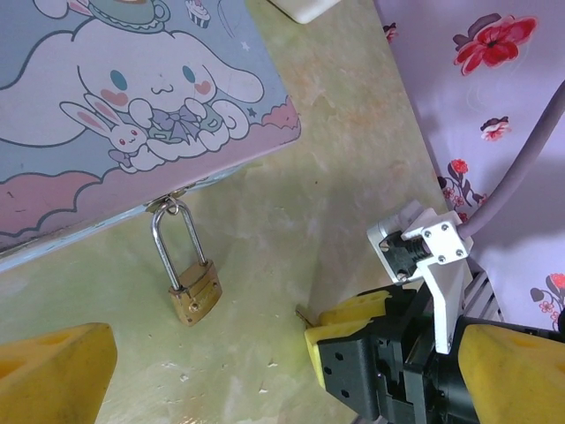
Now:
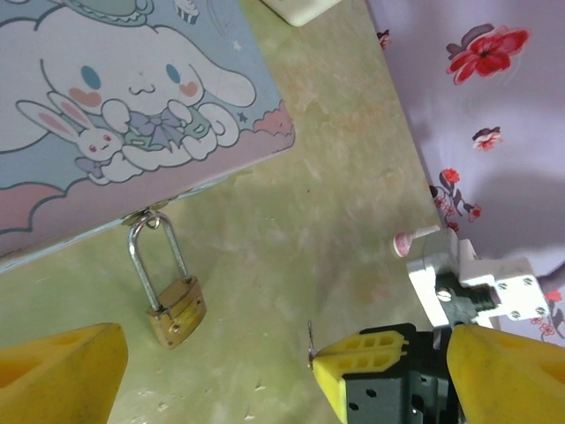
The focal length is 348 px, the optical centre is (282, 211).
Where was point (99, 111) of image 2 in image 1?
[126, 109]
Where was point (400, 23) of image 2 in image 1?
[407, 15]
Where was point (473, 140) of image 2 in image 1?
[481, 130]
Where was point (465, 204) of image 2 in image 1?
[474, 194]
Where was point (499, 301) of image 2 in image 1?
moved
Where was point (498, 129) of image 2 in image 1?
[506, 119]
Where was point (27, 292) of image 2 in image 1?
[64, 273]
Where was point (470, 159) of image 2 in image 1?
[479, 149]
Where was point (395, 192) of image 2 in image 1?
[403, 183]
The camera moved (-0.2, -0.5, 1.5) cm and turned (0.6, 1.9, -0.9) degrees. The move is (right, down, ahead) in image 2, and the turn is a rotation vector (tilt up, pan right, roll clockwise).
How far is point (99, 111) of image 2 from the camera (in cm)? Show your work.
Same point in image 1: (126, 109)
Lens distortion: small
Corrected for the turn = (126, 109) rotated by (-0.6, -1.9, 0.9) degrees = (114, 109)
Disparity in x = 114 - 99 = 15 px
Pixels from centre = 114 - 282 = -168 px
Depth = (focal length × move right - pixels from centre × move ahead) / disparity = (348 × (-0.2) - (-168) × 1.5) / 15 = (-69.6 - (-252)) / 15 = 182.4 / 15 = 12.2 cm
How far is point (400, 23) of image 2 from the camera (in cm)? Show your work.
Same point in image 1: (407, 15)
Lens distortion: small
Corrected for the turn = (407, 15) rotated by (-0.6, -1.9, 0.9) degrees = (396, 24)
Disparity in x = 396 - 400 = -4 px, too small to triangulate
Depth ≈ 64.5 cm
